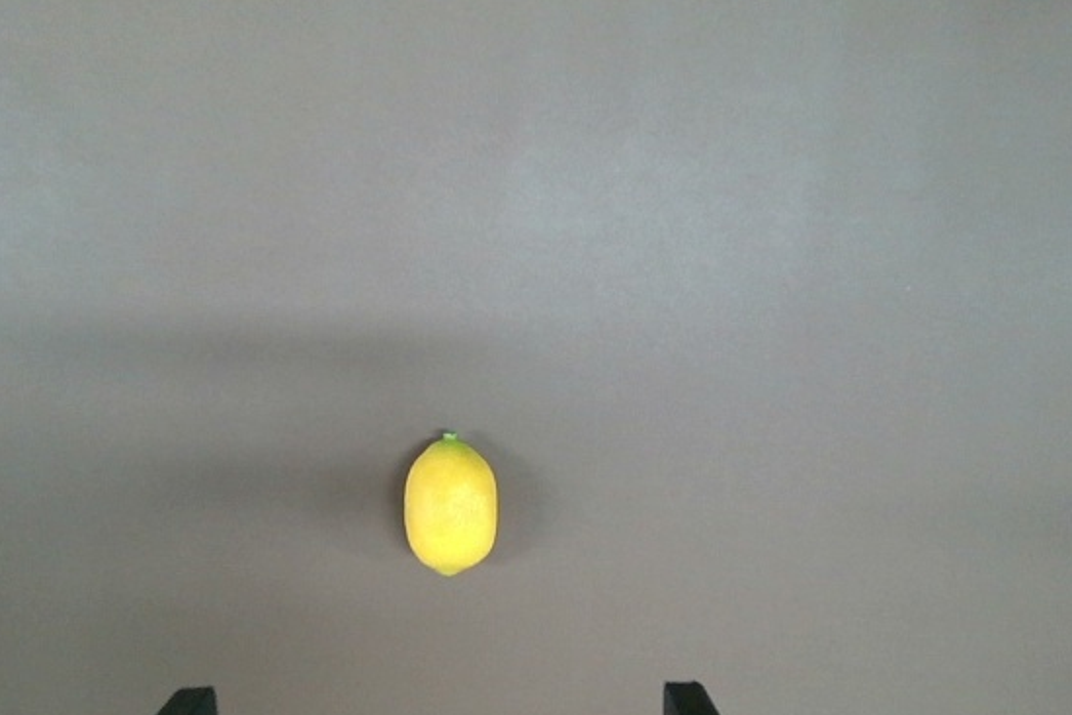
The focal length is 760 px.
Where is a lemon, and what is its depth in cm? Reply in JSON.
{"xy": [450, 504], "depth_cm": 46.9}
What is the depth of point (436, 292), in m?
0.50
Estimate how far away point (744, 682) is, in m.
0.56
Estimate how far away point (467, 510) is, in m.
0.47
